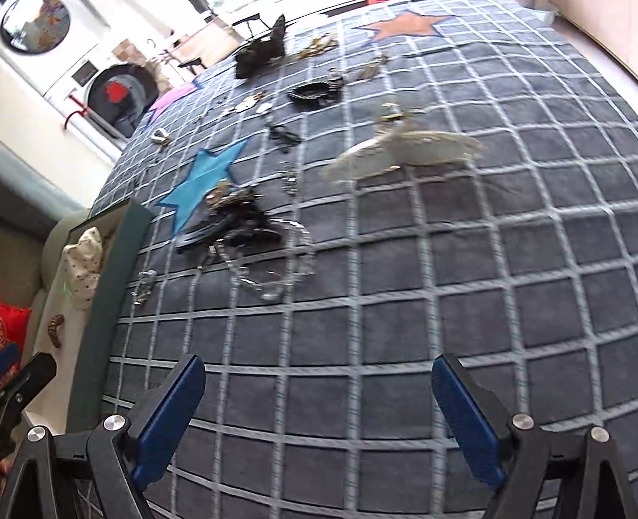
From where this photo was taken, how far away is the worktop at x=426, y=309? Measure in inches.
I'd say 6.1 in.
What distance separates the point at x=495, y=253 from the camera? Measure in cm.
15.2 cm from the camera.
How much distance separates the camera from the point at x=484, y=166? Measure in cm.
Maybe 17.9 cm.
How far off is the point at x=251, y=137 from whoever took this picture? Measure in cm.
Somewhere near 30.2 cm.
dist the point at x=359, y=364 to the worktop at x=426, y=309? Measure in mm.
About 46 mm, straight-line.
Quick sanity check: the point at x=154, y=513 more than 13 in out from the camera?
Nope
